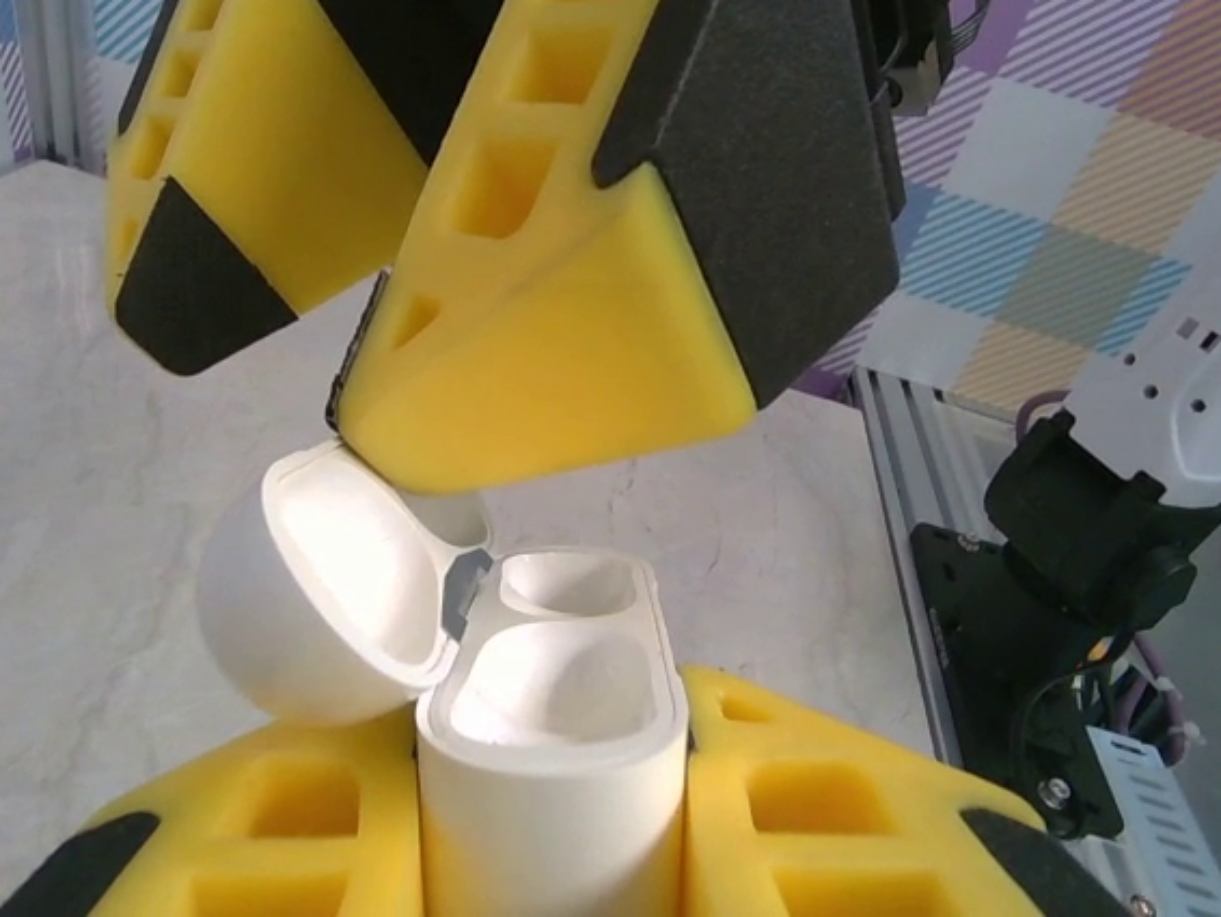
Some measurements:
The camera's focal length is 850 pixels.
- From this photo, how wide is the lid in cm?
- I'd put it at 2.2 centimetres.
